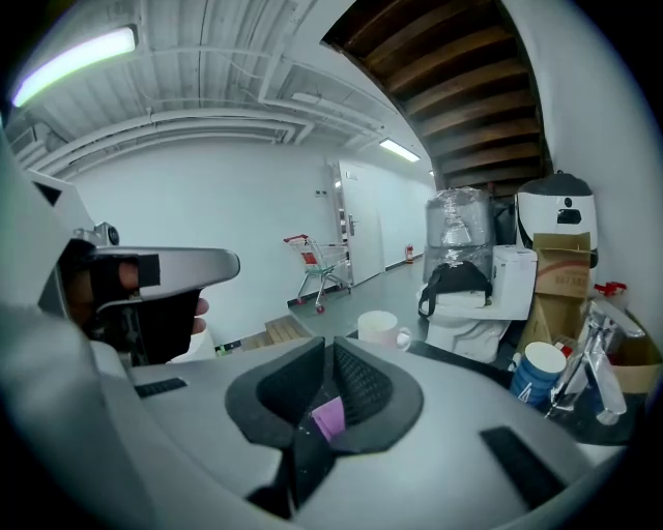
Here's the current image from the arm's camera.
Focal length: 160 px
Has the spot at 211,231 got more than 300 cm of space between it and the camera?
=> No.
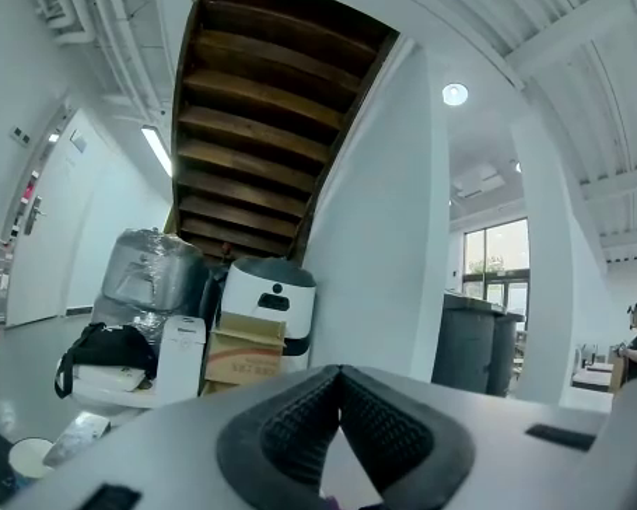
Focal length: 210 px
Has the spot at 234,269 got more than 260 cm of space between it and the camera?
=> No.
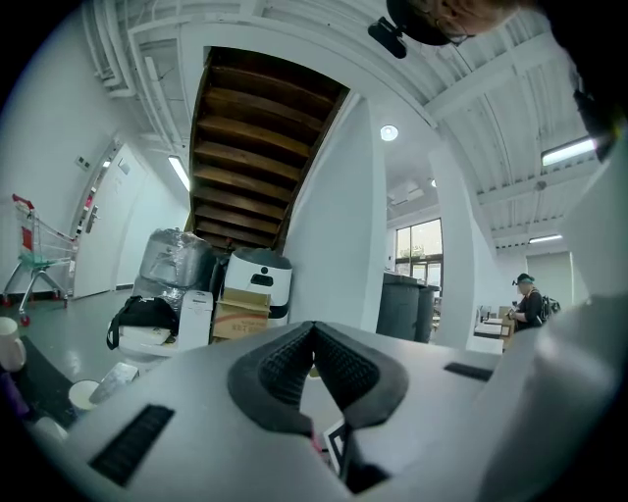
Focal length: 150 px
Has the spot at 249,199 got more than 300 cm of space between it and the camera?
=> No.
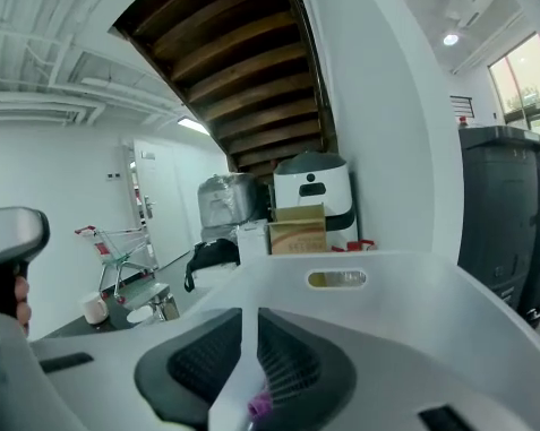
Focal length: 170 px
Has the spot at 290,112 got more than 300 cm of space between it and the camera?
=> No.
